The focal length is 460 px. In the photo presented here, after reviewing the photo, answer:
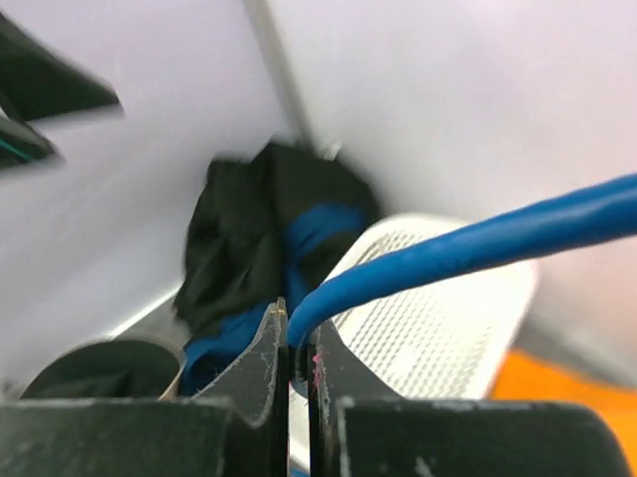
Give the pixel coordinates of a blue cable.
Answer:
(519, 234)

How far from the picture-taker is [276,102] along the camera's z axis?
2.758ft

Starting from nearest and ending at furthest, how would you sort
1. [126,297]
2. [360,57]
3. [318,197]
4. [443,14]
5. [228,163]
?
1. [443,14]
2. [360,57]
3. [318,197]
4. [228,163]
5. [126,297]

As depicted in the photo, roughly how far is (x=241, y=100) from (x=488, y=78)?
0.46 meters

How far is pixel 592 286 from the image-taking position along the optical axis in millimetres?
515

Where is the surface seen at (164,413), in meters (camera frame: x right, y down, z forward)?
(-0.012, 0.013, 0.034)

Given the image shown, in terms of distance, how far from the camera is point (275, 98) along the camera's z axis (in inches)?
32.89

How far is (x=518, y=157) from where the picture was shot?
0.49 m

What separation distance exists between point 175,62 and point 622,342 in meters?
0.72

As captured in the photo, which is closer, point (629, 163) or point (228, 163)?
point (629, 163)

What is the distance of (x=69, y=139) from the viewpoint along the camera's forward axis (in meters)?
0.68

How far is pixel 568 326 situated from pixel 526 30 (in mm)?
359

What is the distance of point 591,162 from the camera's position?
422mm

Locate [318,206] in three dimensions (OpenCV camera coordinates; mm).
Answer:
(0, -47, 683)

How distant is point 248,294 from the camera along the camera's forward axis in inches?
25.64

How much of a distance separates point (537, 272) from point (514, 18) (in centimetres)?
31.3

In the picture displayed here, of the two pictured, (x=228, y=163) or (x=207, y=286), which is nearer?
(x=207, y=286)

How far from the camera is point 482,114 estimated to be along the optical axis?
0.50 metres
